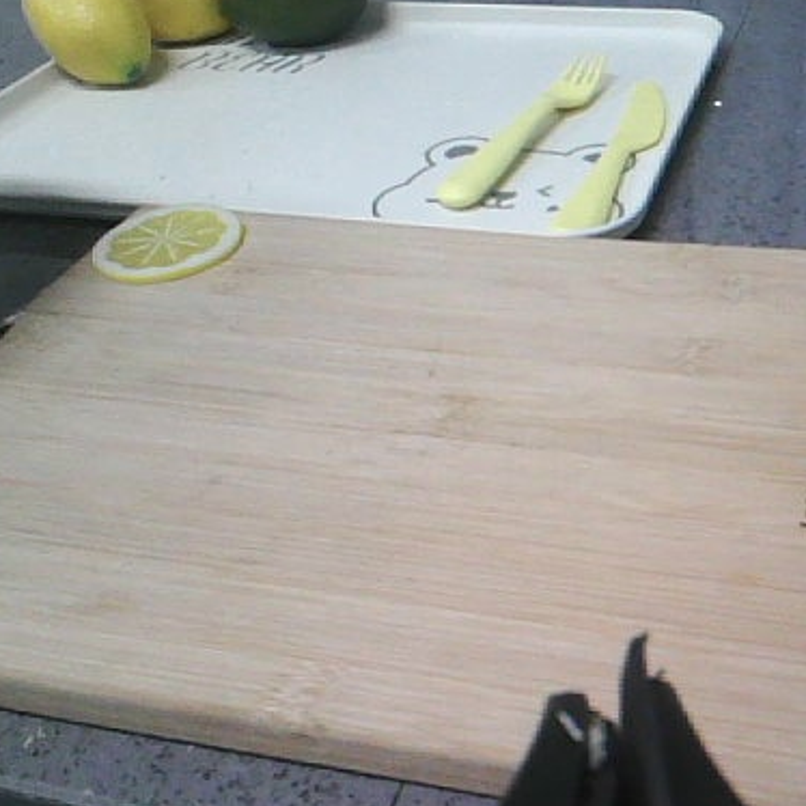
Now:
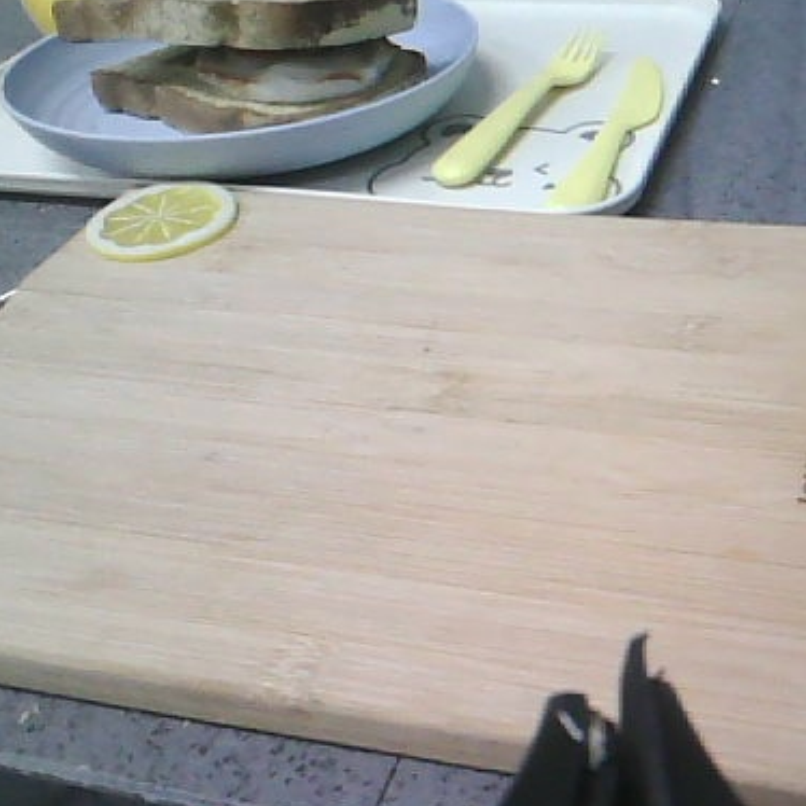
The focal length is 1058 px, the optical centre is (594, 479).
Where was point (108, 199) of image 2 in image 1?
[117, 221]
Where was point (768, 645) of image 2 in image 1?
[771, 671]
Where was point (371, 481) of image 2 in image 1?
[376, 505]
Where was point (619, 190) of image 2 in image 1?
[622, 213]
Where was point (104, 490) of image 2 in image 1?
[109, 513]
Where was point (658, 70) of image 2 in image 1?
[661, 92]
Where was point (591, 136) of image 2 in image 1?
[594, 159]
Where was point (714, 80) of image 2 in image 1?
[716, 103]
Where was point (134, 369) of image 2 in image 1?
[140, 392]
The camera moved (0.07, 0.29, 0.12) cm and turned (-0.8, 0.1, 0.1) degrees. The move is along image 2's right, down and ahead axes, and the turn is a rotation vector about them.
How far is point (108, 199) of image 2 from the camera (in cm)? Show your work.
Match in image 1: (117, 221)
Lens distortion: small
Without the rotation = (117, 221) rotated by (0.8, -0.1, -0.1) degrees = (113, 206)
Disparity in y = 206 − 199 = 7 px, too small to triangulate
Estimated depth ≈ 48.4 cm
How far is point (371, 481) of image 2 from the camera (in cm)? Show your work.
Match in image 1: (376, 505)
Lens distortion: small
Without the rotation = (376, 505) rotated by (0.8, -0.1, -0.1) degrees = (374, 491)
Disparity in y = 491 − 481 = 10 px
Pixels from centre = 491 − 479 = 12 px
Depth = (focal length × move down − pixels from centre × move ahead) ÷ disparity = (1058 × 0.29 − 12 × 0.12) ÷ 10 = (306.82 − 1.44) ÷ 10 = 305.38 ÷ 10 = 30.5 cm
